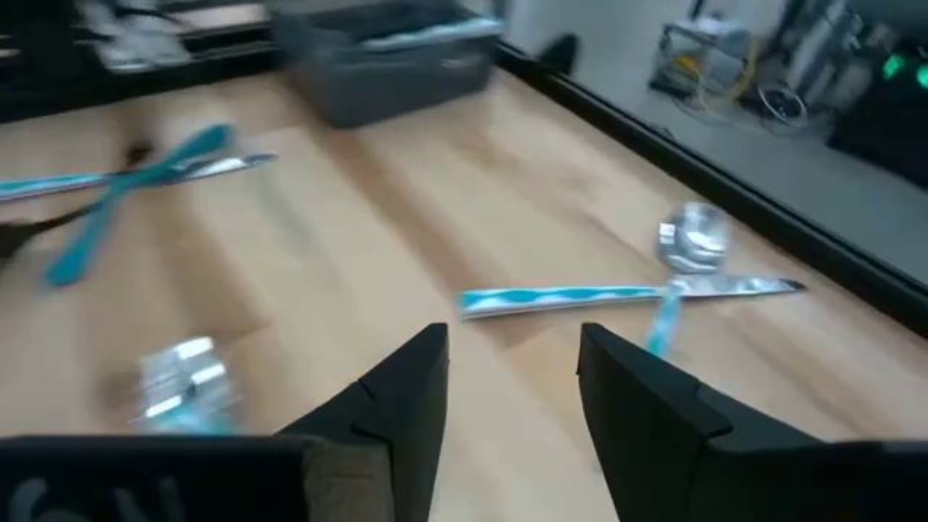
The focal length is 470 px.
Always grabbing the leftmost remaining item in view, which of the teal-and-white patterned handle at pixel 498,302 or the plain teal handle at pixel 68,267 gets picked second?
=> the teal-and-white patterned handle
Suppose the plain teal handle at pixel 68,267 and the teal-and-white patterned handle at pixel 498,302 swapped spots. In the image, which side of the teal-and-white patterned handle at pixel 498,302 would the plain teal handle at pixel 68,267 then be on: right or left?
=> right
